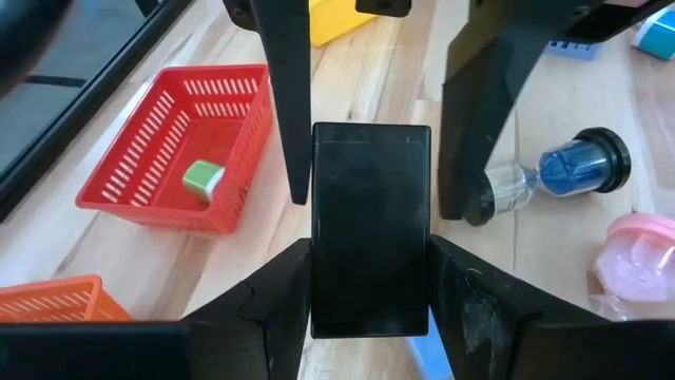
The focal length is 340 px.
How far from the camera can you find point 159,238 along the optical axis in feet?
0.937

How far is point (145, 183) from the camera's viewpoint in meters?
0.298

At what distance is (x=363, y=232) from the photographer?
0.314 ft

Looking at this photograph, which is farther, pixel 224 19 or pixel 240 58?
pixel 224 19

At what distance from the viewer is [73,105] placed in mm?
382

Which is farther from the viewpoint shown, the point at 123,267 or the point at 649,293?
the point at 123,267

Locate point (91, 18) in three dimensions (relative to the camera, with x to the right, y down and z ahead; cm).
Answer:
(-177.0, -124.6, 240.4)

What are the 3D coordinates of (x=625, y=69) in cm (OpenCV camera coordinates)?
(25.9, -11.2, 30.6)

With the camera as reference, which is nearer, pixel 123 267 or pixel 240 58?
pixel 123 267

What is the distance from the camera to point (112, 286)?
268 mm

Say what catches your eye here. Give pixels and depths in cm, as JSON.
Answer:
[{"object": "green cube", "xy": [203, 179], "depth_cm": 27.1}, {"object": "black rectangular block", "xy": [369, 210], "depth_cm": 9.6}]

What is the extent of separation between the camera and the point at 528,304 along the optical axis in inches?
2.47

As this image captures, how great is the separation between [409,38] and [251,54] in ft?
0.612

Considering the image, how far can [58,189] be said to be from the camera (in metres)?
0.335

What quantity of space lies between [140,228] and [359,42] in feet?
0.972

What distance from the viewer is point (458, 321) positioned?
0.081 m

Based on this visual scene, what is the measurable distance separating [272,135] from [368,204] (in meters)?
0.252

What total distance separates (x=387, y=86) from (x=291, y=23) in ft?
0.874
